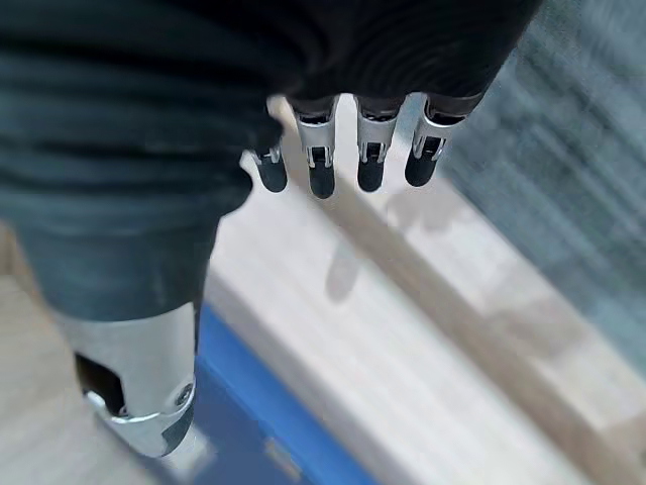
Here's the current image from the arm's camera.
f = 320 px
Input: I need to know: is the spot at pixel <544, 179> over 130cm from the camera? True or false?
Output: false
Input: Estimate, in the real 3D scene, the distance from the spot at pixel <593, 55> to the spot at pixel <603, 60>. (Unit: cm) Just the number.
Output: 1.6
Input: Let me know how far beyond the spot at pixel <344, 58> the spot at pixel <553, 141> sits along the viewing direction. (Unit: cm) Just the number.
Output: 46.9
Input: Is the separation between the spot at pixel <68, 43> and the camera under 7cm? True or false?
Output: true
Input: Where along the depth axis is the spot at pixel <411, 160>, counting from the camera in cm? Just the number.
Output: 16.6
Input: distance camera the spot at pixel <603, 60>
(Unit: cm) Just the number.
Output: 46.7
